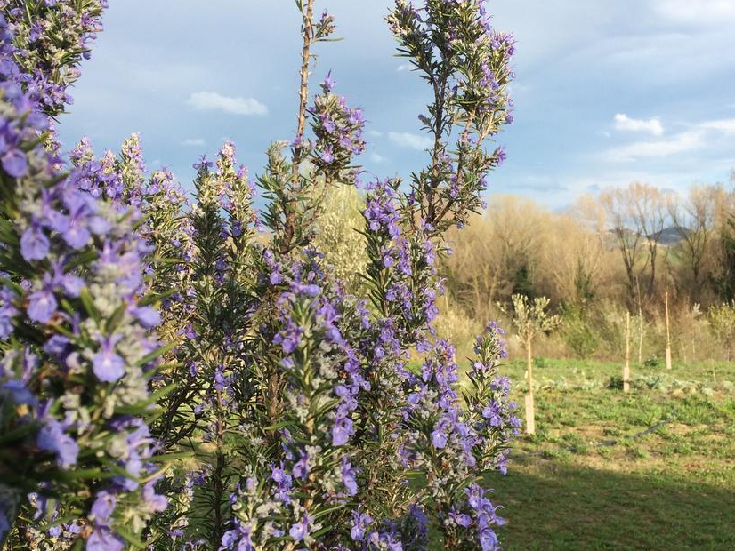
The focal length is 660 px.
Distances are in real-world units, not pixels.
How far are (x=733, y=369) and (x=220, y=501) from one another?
53.3ft

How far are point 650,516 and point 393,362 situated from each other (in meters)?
6.69

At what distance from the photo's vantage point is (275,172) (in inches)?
78.9

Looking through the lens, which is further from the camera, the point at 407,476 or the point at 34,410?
the point at 407,476

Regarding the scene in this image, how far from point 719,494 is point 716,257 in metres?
17.7

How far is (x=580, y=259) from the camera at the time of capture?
25263mm

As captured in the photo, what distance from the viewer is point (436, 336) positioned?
224 cm

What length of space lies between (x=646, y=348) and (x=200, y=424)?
61.8 feet

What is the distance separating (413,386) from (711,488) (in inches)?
302

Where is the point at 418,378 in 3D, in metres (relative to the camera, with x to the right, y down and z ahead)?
(0.15, 0.31, 1.99)

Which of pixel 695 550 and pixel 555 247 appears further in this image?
pixel 555 247

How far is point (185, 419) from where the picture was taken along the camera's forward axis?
2.13 metres

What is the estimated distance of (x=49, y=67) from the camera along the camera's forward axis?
1.94 meters

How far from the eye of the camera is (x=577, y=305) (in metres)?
24.0

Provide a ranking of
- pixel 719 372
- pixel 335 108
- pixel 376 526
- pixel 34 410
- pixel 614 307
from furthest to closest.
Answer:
pixel 614 307
pixel 719 372
pixel 335 108
pixel 376 526
pixel 34 410

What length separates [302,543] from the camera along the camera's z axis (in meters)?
1.47

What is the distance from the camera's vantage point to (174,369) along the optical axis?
2131 millimetres

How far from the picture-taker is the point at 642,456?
9.35 m

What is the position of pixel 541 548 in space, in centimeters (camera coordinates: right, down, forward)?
(172, 269, 658)

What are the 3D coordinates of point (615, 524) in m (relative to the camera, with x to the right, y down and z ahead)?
(2.64, 2.66, 7.10)

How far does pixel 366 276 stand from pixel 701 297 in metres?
23.8

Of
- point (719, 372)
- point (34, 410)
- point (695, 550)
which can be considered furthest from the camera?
point (719, 372)

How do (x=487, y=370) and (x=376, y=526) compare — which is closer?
(x=376, y=526)
